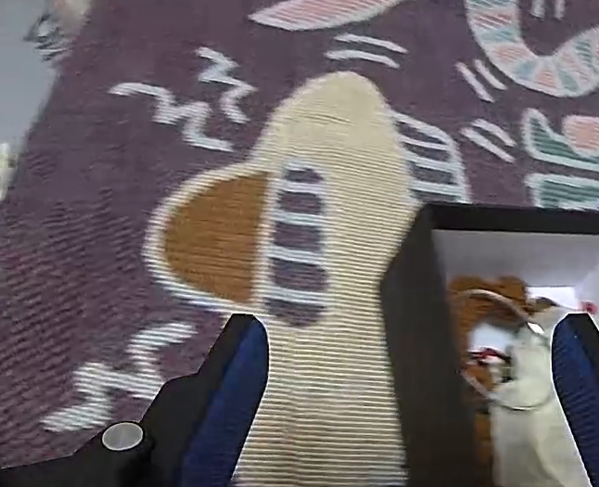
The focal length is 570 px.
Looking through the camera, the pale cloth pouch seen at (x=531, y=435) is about 16.1 cm away.
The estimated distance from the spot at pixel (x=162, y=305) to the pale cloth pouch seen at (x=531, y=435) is 13.6 cm.
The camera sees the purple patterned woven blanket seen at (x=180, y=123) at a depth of 25.9 cm.
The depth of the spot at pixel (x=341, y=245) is 24.2 cm.
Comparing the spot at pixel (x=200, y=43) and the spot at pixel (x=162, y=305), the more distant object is the spot at pixel (x=200, y=43).
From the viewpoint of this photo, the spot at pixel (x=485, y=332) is 20.9 cm away.
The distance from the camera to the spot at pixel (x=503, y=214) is 19.8 cm.
